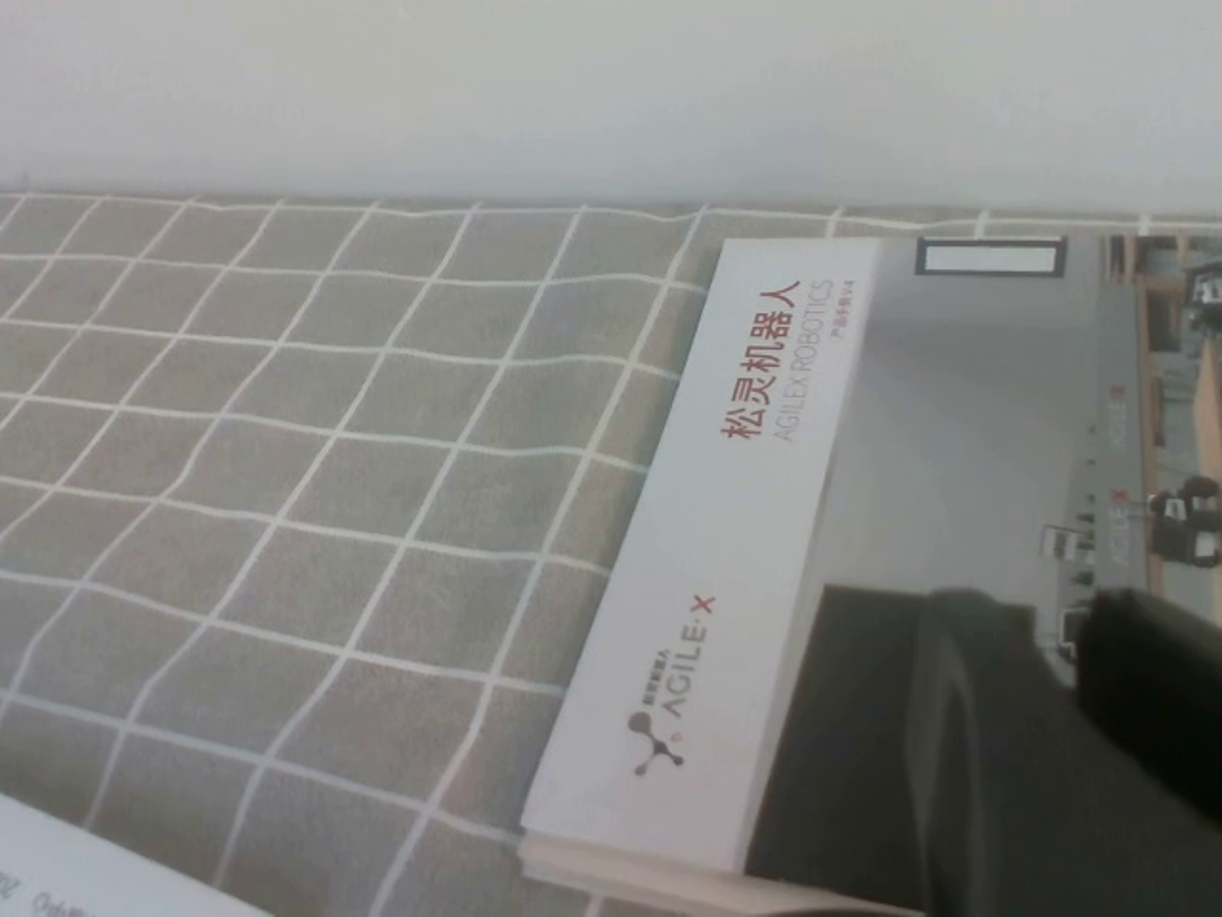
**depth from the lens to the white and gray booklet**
About 32.1 centimetres

